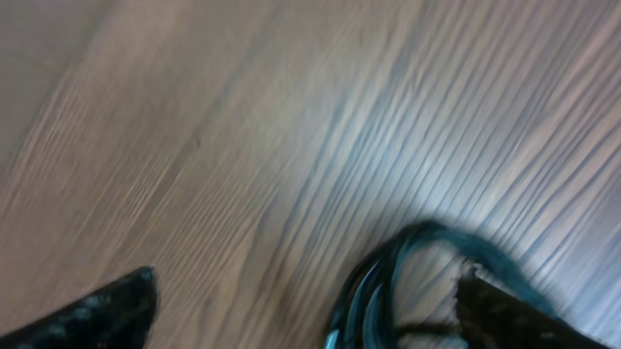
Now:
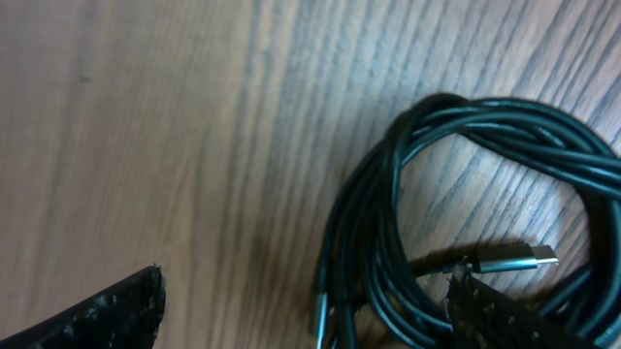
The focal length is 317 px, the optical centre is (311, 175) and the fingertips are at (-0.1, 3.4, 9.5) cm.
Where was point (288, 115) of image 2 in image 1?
[334, 204]
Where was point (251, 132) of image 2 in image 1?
[306, 208]
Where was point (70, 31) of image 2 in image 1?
[201, 111]
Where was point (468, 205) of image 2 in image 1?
[440, 294]
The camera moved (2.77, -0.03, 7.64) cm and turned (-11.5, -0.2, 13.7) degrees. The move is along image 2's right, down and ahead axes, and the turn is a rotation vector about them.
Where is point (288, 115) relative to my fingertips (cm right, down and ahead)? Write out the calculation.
In image 1: (334, 204)
Lens distortion: small
With the camera's turn undone = (334, 204) rotated by (11.5, 0.2, -13.7) degrees = (334, 134)
Parallax in x = 334 - 288 = 46 px
Pixels from centre = 334 - 311 = 23 px
Depth = (focal length * move right - pixels from centre * move ahead) / parallax = (317 * 2.77 - 23 * 7.64) / 46 = (878.09 - 175.72) / 46 = 702.37 / 46 = 15.3 cm
Right of the camera = (x - centre x) * depth / focal length = (288 - 311) * 15.3 / 317 = -1.1 cm
Down from the camera = (y - centre y) * depth / focal length = (115 - 175) * 15.3 / 317 = -2.9 cm
From the fingertips = (right, down, depth) - fingertips = (-1.1, -2.9, 15.3) - (-0.1, 3.4, 9.5) = (-1.0, -6.3, 5.8) cm
If I closed now, would that point be between the fingertips? no
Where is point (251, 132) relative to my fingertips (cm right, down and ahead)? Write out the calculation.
In image 1: (306, 208)
Lens distortion: small
With the camera's turn undone = (306, 208) rotated by (11.5, 0.2, -13.7) degrees = (307, 145)
Parallax in x = 307 - 251 = 56 px
Pixels from centre = 307 - 311 = -4 px
Depth = (focal length * move right - pixels from centre * move ahead) / parallax = (317 * 2.77 - (-4) * 7.64) / 56 = (878.09 - (-30.56)) / 56 = 908.65 / 56 = 16.2 cm
Right of the camera = (x - centre x) * depth / focal length = (251 - 311) * 16.2 / 317 = -3.1 cm
Down from the camera = (y - centre y) * depth / focal length = (132 - 175) * 16.2 / 317 = -2.2 cm
From the fingertips = (right, down, depth) - fingertips = (-3.1, -2.2, 16.2) - (-0.1, 3.4, 9.5) = (-3.0, -5.6, 6.7) cm
If I closed now, would that point be between the fingertips? no
